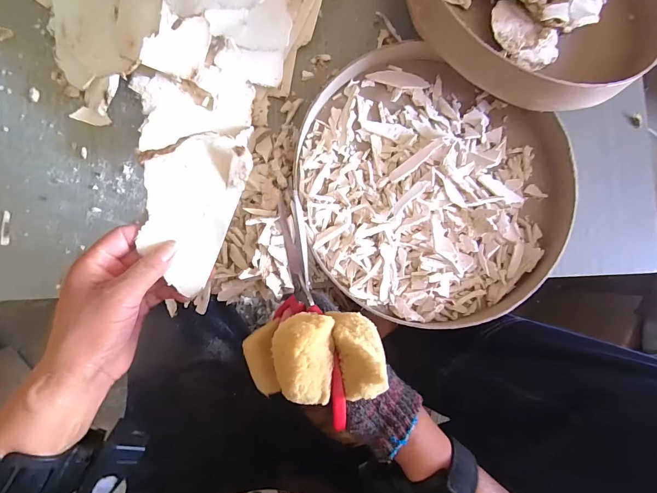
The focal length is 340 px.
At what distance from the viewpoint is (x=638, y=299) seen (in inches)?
25.08

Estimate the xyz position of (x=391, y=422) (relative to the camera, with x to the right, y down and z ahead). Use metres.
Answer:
(0.046, 0.130, 0.249)

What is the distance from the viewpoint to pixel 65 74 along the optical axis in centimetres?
36.7

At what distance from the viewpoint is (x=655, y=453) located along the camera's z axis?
28.0cm

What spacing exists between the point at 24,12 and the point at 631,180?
2.369 feet

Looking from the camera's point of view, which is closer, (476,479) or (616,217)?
(476,479)

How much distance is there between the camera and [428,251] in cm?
36.9

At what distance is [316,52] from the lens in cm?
39.6

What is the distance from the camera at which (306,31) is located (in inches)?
15.17

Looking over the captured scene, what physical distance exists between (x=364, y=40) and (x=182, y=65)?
0.211 meters

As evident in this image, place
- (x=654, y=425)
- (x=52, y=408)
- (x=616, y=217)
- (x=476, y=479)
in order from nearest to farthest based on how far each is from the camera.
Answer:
(x=52, y=408)
(x=476, y=479)
(x=654, y=425)
(x=616, y=217)

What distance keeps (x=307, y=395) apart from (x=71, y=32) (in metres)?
0.408

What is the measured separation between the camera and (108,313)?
0.235 metres

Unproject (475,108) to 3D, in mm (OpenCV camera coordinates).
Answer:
(172, -161, 393)

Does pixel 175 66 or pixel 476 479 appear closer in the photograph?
pixel 476 479

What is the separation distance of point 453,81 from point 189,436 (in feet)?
1.635

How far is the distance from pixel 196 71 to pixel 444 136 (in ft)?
0.891

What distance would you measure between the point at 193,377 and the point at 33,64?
0.391 metres

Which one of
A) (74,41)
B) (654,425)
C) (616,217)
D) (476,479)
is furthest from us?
(616,217)

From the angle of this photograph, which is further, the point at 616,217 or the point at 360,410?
the point at 616,217

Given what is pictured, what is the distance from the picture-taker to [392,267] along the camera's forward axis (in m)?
0.368

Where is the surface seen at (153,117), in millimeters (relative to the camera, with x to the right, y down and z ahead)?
(-179, -132, 345)

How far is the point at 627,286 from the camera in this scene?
0.672 m
